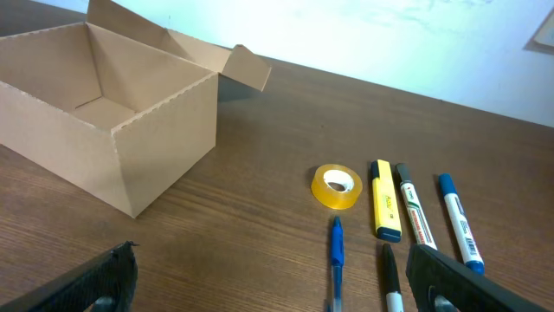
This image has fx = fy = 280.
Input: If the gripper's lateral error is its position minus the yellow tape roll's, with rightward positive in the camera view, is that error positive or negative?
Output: negative
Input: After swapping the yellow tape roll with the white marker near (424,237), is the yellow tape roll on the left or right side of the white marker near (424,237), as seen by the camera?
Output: right
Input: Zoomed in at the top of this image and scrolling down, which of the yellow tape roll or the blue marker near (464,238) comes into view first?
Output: the yellow tape roll
